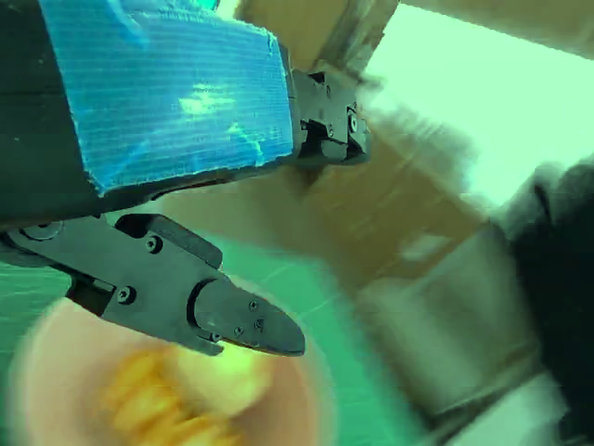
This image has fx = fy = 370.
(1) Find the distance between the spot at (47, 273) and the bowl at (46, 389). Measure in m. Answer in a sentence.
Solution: The estimated distance from the bowl at (46, 389) to the spot at (47, 273) is 0.2 m.
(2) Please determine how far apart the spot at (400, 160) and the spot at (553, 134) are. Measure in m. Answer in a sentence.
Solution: The straight-line distance between the spot at (400, 160) and the spot at (553, 134) is 0.8 m.
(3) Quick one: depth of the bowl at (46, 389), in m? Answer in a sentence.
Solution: The distance between the camera and the bowl at (46, 389) comes out to 0.2 m.
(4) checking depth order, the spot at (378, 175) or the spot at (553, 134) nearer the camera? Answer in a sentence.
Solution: For the spot at (378, 175) versus the spot at (553, 134), closer to the camera is the spot at (553, 134).
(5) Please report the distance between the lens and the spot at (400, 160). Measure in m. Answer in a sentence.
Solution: The depth at the spot at (400, 160) is 2.2 m.
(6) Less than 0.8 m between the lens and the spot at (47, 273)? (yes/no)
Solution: Yes.
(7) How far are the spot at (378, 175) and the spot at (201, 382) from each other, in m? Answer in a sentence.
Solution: The estimated distance from the spot at (201, 382) to the spot at (378, 175) is 2.1 m.
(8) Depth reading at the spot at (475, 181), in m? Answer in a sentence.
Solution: Relative to the camera, the spot at (475, 181) sits at a depth of 1.9 m.
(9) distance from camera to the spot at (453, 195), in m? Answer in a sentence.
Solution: The range from the camera to the spot at (453, 195) is 1.9 m.
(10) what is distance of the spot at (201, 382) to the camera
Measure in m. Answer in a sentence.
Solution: The spot at (201, 382) has a depth from the camera of 0.3 m.
